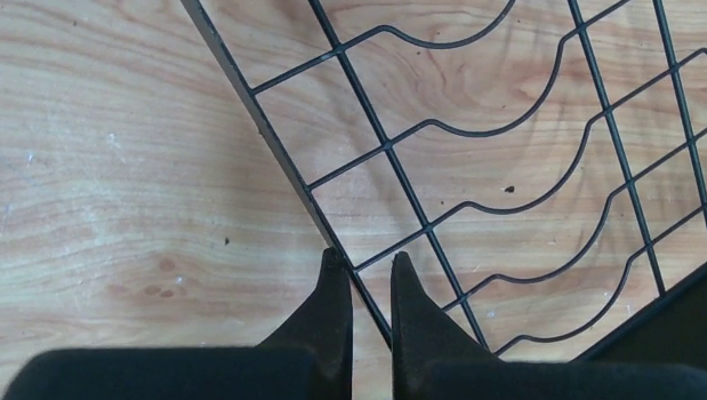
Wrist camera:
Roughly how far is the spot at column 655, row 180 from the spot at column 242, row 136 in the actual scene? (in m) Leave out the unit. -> 0.201
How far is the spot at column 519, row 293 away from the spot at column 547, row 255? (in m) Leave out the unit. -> 0.023
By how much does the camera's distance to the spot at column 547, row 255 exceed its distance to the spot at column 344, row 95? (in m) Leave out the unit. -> 0.045
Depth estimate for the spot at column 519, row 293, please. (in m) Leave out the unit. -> 0.231
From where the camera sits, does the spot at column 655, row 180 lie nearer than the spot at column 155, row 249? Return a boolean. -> False
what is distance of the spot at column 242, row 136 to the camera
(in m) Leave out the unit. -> 0.180
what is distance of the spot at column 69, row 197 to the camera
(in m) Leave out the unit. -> 0.169
